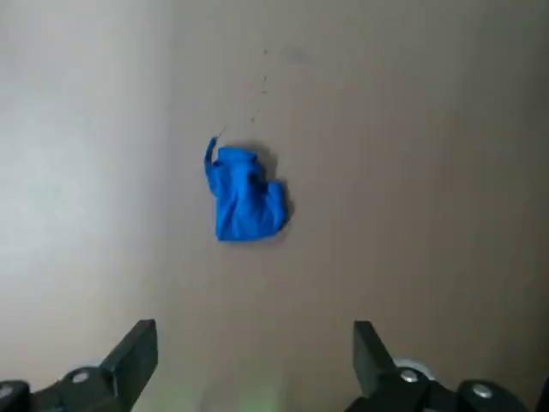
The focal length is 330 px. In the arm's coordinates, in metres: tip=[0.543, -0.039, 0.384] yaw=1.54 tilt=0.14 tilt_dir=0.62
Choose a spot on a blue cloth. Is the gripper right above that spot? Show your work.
Blue cloth: pixel (250, 203)
Spot straight below the gripper: (250, 192)
Error right in the picture ≈ 0.000 m
Error up in the picture ≈ -0.017 m
Picture right, in the arm's axes = (cos(yaw), sin(yaw)) = (cos(1.54), sin(1.54)) = (0.031, 1.000)
Picture up, in the arm's axes = (-sin(yaw), cos(yaw)) = (-1.000, 0.031)
Move = error right · picture right + error up · picture up = 0.000 · (0.031, 1.000) + (-0.017) · (-1.000, 0.031) = (0.017, -0.001) m
Target = tip + move = (0.543, -0.039) + (0.017, -0.001) = (0.560, -0.040) m
Length of the move = √(0.017² + (-0.001)²) = 0.017 m
Lined up (within 0.02 m)? 0.017 < 0.02, so yes
